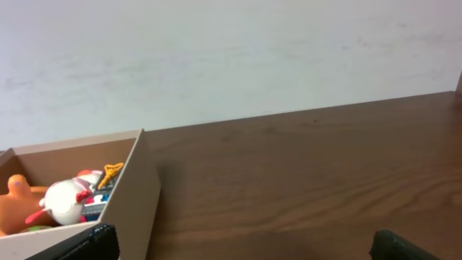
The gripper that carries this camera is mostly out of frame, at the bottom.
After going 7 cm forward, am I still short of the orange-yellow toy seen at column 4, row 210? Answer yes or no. yes
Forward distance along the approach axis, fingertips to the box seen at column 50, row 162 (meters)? 0.26 m.
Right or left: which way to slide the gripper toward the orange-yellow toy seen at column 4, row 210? It's left for the orange-yellow toy seen at column 4, row 210.
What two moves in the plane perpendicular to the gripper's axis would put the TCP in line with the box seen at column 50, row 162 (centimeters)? The in-plane displacement from the gripper axis to the box seen at column 50, row 162 amounts to 27 cm to the left and 10 cm down.
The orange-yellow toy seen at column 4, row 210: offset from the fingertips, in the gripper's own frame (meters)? You'd move 0.25 m to the left, 0.10 m down and 0.15 m forward.
